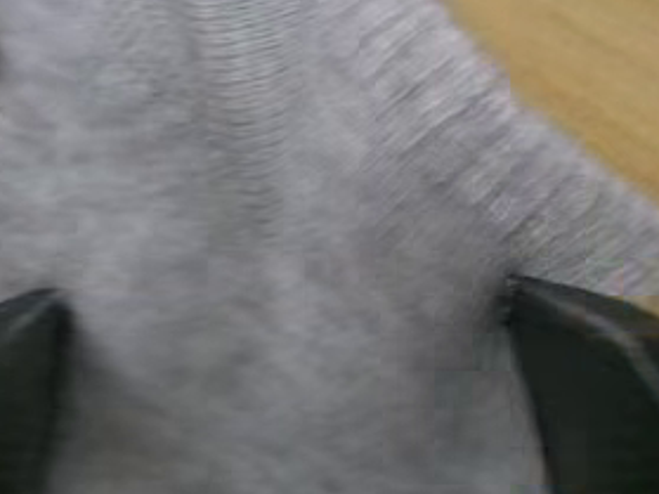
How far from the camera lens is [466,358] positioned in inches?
4.30

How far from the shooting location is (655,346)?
83 millimetres

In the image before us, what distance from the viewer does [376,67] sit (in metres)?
0.111

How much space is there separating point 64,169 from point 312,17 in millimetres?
36

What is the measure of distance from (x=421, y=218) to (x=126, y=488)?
0.046 m

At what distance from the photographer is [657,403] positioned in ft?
0.255

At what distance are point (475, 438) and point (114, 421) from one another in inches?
1.62

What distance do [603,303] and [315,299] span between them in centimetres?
3.1

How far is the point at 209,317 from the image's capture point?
10.4cm

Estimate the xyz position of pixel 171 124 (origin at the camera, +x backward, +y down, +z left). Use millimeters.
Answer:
(-106, -14, 19)

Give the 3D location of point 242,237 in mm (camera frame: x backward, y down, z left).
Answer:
(-107, -1, 10)

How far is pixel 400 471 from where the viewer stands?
106mm

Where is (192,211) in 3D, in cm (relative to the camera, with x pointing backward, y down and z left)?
(-10.5, -0.4, 1.6)

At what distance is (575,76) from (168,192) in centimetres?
5.7

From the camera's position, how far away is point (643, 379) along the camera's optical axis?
8.0 cm

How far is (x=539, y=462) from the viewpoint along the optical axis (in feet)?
0.359

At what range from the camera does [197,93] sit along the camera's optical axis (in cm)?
10.8

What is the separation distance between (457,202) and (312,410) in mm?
29
